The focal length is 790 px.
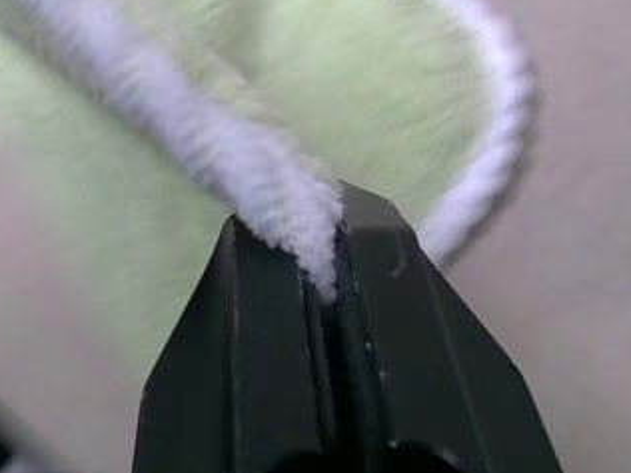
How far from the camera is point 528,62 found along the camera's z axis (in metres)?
0.203

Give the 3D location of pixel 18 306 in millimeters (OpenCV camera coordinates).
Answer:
(-67, 16, 175)

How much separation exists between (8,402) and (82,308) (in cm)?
2.5

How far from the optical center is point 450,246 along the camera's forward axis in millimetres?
183

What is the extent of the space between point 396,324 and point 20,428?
0.406ft

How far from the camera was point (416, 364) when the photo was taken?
0.068 meters

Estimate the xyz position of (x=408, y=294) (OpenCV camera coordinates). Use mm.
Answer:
(8, 5, 73)

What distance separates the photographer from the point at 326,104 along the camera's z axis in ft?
0.635

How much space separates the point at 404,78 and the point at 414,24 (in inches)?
0.68

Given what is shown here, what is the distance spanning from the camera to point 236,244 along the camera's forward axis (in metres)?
0.077

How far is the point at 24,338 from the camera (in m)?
0.173

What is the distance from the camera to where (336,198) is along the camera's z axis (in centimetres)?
8.4

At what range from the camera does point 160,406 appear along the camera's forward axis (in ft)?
0.216

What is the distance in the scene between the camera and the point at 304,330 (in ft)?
0.229

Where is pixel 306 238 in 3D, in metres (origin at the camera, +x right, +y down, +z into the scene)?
(-0.001, 0.000, 0.078)

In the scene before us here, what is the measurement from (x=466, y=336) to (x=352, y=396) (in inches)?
0.46

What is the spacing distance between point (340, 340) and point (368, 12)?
14.9 centimetres
